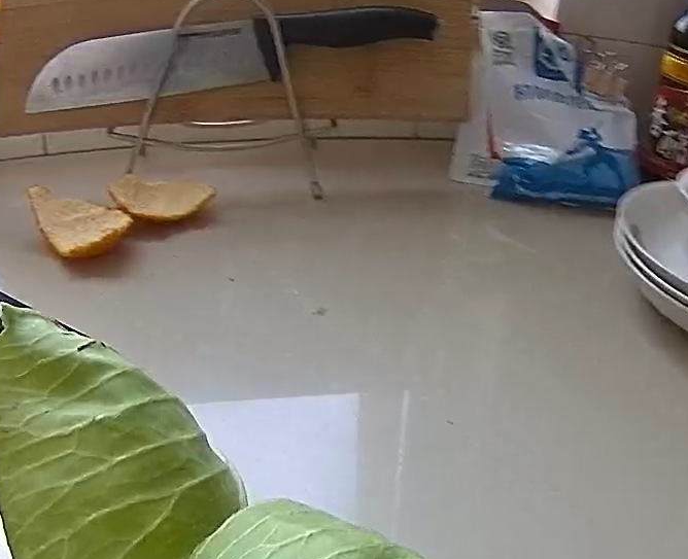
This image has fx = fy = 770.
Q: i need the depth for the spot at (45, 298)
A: The distance from the camera to the spot at (45, 298) is 0.444 m.
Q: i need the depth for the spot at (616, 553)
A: The distance from the camera to the spot at (616, 553) is 0.284 m.
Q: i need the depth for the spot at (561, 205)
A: The distance from the camera to the spot at (561, 205) is 0.568 m.
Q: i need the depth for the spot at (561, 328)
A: The distance from the camera to the spot at (561, 328) is 0.424 m.
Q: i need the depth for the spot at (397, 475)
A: The distance from the camera to the spot at (397, 475) is 0.324 m.
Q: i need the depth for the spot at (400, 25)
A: The distance from the camera to the spot at (400, 25) is 0.530 m.
